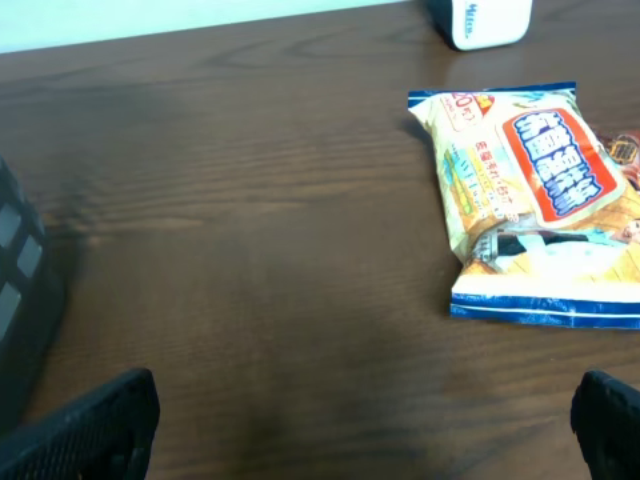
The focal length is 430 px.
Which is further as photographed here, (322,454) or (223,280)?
(223,280)

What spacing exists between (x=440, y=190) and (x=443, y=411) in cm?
16.2

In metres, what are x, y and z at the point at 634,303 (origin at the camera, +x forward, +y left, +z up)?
(0.192, -0.150, -0.030)

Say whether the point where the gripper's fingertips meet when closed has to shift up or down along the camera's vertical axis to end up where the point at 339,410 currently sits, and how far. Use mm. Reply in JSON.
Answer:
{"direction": "down", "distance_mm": 51}

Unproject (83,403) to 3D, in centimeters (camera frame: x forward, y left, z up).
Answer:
(8.0, 4.1, -2.9)

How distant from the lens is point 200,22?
543 mm

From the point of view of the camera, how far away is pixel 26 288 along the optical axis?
230 mm

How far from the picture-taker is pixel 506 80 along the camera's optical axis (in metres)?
0.403

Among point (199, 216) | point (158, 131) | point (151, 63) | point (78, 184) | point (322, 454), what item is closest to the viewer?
point (322, 454)

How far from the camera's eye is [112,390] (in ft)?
0.286

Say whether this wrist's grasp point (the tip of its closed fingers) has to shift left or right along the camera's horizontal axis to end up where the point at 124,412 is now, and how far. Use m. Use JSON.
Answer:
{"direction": "left", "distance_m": 0.047}

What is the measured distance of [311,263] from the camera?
11.03 inches

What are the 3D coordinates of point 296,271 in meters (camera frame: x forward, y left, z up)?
(0.277, 0.014, -0.020)

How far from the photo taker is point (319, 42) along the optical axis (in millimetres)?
488

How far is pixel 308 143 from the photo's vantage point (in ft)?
1.195

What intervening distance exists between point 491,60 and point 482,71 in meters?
0.026

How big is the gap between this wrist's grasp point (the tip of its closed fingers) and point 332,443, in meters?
0.128

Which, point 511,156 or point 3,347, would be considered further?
point 511,156

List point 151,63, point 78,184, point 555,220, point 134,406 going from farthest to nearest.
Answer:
point 151,63
point 78,184
point 555,220
point 134,406

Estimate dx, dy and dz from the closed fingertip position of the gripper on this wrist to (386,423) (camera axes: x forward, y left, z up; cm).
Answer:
(11.4, -2.4, -5.6)

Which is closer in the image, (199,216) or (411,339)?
(411,339)

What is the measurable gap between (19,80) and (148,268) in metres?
0.336

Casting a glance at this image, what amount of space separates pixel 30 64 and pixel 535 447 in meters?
0.601

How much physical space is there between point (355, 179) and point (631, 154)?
19.6cm

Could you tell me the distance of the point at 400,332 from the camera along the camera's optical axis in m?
0.240

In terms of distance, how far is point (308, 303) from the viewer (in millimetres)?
260

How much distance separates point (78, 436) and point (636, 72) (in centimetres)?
51.3
